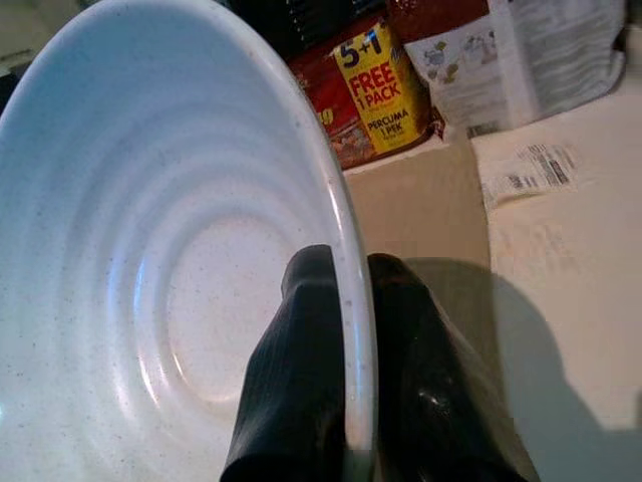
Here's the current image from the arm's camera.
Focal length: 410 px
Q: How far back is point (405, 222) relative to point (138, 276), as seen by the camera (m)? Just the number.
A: 0.152
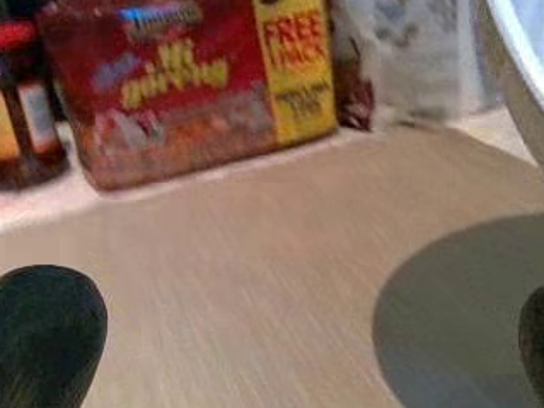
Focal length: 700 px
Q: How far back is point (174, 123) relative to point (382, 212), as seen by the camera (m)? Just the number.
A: 0.087
